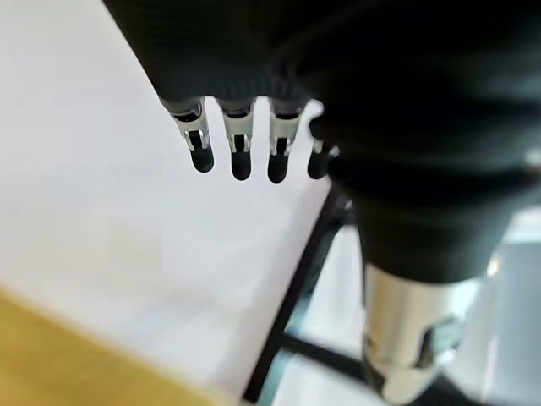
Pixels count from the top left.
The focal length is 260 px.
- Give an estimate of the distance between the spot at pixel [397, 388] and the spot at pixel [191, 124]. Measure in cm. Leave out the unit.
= 13.0
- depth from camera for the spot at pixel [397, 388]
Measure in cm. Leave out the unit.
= 8.2
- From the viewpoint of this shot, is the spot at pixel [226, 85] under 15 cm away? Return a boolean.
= true
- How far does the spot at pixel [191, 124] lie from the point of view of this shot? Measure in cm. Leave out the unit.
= 12.4
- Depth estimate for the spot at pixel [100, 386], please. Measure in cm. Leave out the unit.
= 15.4
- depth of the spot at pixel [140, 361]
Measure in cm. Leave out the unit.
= 17.0
